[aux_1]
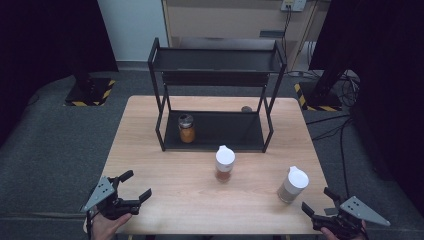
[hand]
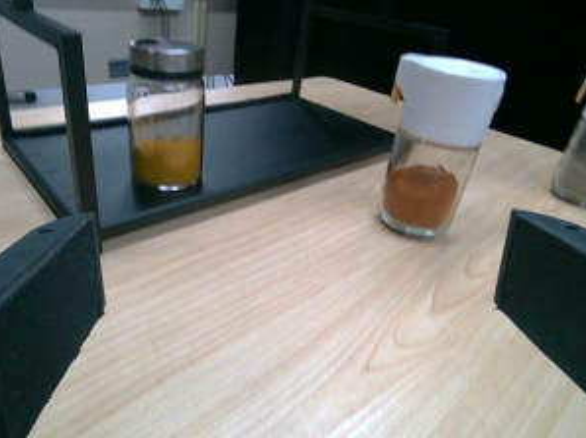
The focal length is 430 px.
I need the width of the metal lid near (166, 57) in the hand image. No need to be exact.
approximately 0.03 metres
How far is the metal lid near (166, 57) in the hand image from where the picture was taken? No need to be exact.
approximately 0.34 metres
